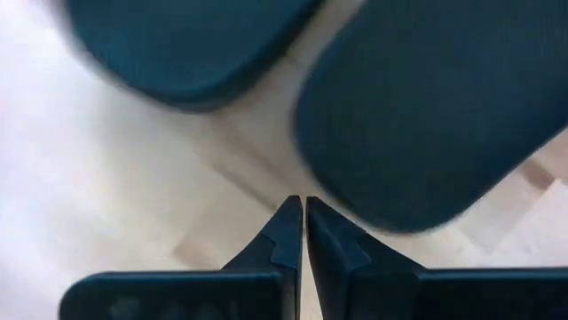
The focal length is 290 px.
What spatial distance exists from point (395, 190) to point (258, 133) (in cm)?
6.3

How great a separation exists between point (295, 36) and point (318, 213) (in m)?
0.07

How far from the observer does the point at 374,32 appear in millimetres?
114

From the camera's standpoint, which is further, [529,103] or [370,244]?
[529,103]

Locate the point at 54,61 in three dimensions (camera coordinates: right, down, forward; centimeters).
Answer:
(-10.3, -4.4, 12.8)

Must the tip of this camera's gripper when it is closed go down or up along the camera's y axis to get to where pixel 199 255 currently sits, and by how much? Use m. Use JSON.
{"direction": "down", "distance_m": 0.026}

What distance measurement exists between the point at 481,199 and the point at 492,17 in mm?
76

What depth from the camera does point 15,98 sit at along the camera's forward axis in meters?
0.13

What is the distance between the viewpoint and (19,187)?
13.3 cm

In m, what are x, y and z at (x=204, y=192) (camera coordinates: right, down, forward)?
(-0.036, 0.015, 0.132)

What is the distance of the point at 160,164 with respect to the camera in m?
0.13

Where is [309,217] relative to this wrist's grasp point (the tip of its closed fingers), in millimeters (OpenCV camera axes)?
(-2, 0, -18)

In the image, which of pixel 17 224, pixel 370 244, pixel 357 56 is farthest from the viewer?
pixel 17 224

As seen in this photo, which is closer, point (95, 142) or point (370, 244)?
point (370, 244)

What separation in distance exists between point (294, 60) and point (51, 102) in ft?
0.36

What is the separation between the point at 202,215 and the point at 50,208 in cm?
7.2

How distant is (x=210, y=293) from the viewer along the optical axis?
0.115 feet

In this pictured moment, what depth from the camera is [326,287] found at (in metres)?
0.08

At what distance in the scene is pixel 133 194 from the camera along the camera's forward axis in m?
0.13

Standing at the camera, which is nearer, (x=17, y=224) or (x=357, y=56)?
(x=357, y=56)

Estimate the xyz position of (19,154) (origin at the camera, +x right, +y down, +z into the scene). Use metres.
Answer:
(-0.122, -0.002, 0.132)

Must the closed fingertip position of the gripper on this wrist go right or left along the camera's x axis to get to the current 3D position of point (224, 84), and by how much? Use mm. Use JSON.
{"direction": "left", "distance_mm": 33}

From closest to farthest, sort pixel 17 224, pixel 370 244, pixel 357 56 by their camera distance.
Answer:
1. pixel 370 244
2. pixel 357 56
3. pixel 17 224

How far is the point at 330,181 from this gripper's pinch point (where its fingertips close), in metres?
0.02

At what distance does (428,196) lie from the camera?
11.8 centimetres

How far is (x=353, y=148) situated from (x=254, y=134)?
0.143 feet

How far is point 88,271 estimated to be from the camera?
0.446 ft
